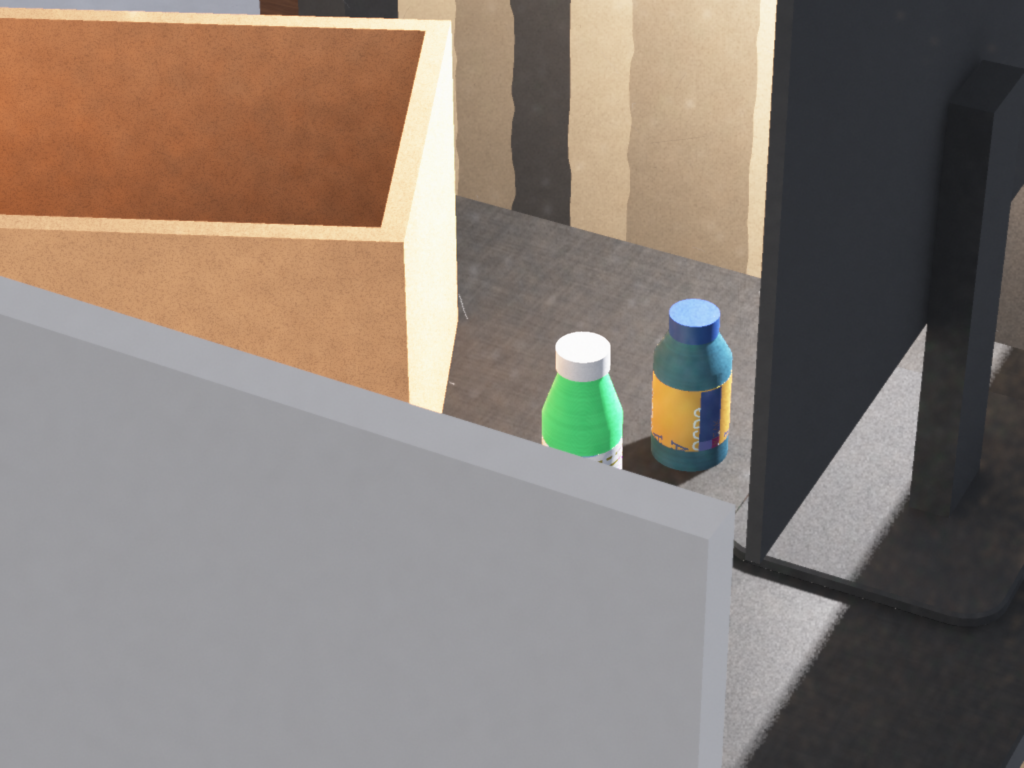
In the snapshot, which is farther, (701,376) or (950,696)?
(701,376)

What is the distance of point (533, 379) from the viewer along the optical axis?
1.68 meters

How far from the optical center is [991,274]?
1.47 m

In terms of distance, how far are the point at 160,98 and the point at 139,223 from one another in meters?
0.24

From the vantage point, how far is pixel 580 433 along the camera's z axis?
145.2 cm

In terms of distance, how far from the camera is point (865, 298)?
1349 millimetres

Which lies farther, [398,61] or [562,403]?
[398,61]

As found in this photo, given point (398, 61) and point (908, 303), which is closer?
point (908, 303)

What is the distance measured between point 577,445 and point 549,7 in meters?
0.66

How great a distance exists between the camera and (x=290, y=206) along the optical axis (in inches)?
65.94

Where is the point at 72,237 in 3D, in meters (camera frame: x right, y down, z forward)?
(-0.236, -0.079, 1.408)

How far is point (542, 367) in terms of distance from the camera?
168.6 centimetres

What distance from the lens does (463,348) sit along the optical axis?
5.593 feet

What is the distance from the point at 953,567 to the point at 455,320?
391 mm

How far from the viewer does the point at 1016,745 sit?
139.2cm

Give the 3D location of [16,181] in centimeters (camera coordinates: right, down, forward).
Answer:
(-31.8, -13.0, 168.0)

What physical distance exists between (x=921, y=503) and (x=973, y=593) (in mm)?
80
